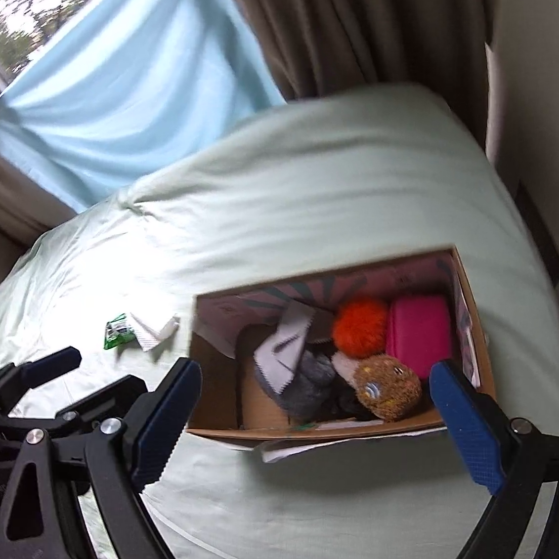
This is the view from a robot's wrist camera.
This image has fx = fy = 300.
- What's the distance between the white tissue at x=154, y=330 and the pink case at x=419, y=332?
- They're about 41.0 cm apart.
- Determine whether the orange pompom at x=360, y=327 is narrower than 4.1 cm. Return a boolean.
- false
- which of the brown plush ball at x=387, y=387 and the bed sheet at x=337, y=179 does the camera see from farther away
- That's the bed sheet.
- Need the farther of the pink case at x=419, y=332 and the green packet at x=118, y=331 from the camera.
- That's the green packet.
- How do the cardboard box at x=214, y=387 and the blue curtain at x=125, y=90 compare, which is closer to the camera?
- The cardboard box is in front.
